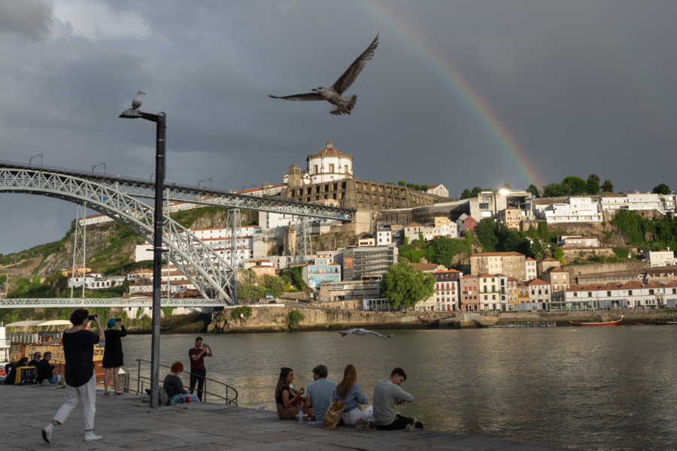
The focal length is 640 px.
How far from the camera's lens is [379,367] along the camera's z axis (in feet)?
91.9

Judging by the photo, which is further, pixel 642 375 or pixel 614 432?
pixel 642 375

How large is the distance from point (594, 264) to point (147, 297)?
5502 cm

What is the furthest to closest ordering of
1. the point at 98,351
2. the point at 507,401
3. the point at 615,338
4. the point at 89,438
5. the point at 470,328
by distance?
the point at 470,328 → the point at 615,338 → the point at 98,351 → the point at 507,401 → the point at 89,438

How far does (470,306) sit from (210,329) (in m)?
29.5

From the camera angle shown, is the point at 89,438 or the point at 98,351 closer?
the point at 89,438

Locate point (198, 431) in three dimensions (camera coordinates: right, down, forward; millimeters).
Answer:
(-1849, 2722, 8453)

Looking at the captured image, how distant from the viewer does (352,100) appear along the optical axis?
914 centimetres

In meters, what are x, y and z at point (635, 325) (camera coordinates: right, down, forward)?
(28.32, 9.58, 61.19)

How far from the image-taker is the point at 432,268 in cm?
7831

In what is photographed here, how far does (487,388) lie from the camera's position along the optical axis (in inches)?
835

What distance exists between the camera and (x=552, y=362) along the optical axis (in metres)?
29.4

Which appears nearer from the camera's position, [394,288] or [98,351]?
[98,351]

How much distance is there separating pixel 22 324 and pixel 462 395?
3938 centimetres

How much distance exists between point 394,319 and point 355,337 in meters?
10.4

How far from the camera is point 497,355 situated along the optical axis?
33250mm

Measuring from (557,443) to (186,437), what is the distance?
793 cm

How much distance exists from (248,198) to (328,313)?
1495cm

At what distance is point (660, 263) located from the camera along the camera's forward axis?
260ft

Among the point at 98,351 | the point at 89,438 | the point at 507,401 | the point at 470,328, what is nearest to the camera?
the point at 89,438

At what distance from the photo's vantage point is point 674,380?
73.7 ft

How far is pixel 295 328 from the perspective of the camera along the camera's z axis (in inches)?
2657

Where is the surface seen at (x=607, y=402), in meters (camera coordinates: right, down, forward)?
(7.60, 5.01, 18.12)
